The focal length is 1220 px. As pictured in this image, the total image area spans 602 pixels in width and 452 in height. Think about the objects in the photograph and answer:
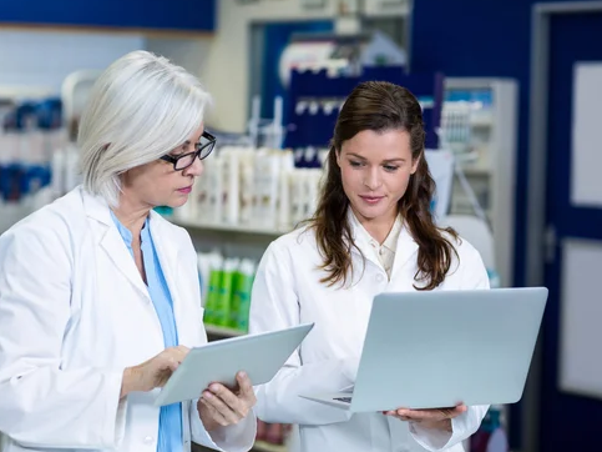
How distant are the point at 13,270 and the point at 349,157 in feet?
2.56

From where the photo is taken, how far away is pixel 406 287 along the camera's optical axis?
2.73 metres

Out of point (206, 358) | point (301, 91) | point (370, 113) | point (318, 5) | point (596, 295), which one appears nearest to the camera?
point (206, 358)

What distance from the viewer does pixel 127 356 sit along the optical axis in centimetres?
239

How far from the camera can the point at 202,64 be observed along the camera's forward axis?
9120 millimetres

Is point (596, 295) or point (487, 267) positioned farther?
point (596, 295)

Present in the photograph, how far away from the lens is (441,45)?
7.19 meters

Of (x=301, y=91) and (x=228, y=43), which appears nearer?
(x=301, y=91)

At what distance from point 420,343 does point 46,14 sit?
6336 millimetres

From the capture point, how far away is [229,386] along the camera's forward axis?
2.39 m

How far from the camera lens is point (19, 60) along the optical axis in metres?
8.61

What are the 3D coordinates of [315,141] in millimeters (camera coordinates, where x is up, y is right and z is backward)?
(320, 57, -4658)

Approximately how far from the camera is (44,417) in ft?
7.63

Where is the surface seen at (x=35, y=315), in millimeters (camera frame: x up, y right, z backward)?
(-169, -504, -2318)

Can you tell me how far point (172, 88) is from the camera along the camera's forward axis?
7.80 feet

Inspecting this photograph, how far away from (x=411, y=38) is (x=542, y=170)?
1.32 metres

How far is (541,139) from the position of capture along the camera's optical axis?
656 cm

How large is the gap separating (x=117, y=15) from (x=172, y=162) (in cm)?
634

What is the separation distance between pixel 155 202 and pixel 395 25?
542 cm

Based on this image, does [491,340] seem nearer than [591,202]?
Yes

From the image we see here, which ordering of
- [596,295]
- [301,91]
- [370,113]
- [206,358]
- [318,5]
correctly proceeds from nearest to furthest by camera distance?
[206,358], [370,113], [301,91], [596,295], [318,5]

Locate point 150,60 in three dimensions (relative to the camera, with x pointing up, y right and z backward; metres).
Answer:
(0.33, -0.30, -2.42)

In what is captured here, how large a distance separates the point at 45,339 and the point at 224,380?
350 millimetres
